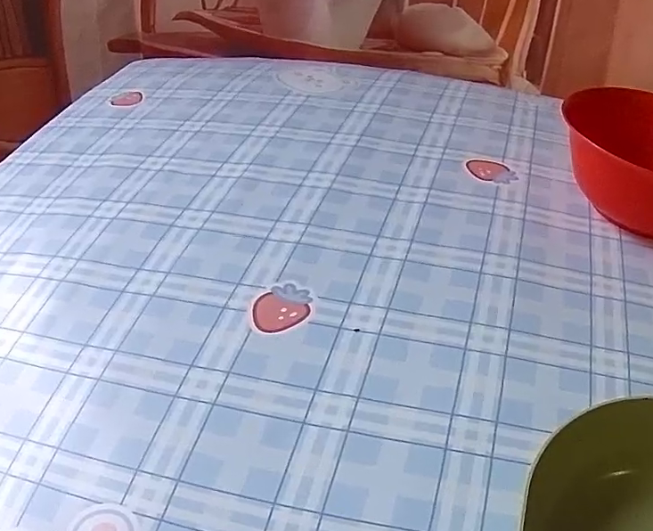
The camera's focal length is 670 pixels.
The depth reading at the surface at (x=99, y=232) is 31 centimetres.
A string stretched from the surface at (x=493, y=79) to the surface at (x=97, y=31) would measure 41 centimetres.
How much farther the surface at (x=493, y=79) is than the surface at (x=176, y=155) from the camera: 19 centimetres.
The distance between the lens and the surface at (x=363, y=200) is 33 centimetres.
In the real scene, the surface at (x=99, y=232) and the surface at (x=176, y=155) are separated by 8 centimetres, point to point.
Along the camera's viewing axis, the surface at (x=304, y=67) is 48 centimetres out.
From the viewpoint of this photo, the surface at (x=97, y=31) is 66 centimetres away.
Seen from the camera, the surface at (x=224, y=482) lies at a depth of 20 centimetres.
